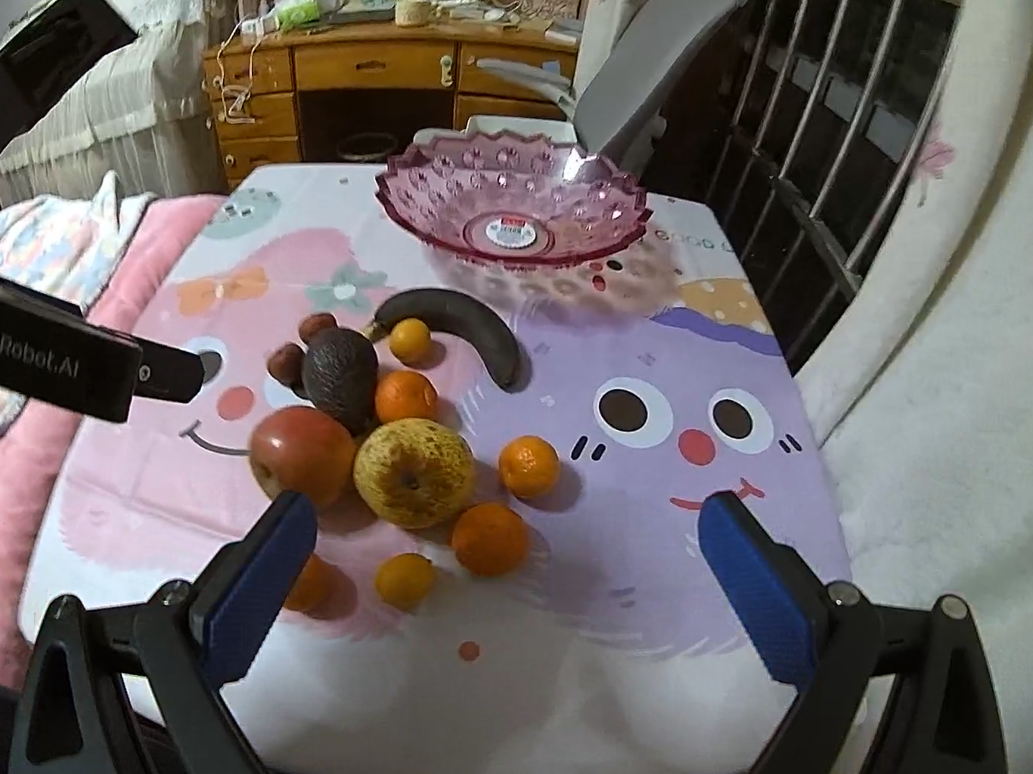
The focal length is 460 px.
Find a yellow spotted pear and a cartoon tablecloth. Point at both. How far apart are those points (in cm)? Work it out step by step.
Yellow spotted pear: at (416, 472), depth ≈ 25.4 cm
Cartoon tablecloth: at (658, 429), depth ≈ 35.2 cm
Gap across the image ≈ 17.1 cm
Depth gap = 35.2 - 25.4 = 9.8 cm
Straight-line distance = √(gap across the image² + depth gap²) = √(17.1² + 9.8²) = 19.7 cm
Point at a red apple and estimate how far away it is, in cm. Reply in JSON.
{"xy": [300, 456], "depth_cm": 25.0}
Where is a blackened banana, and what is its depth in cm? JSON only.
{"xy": [457, 323], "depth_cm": 37.9}
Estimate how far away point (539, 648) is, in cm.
24.0
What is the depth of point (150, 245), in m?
0.64
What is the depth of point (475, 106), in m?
1.17
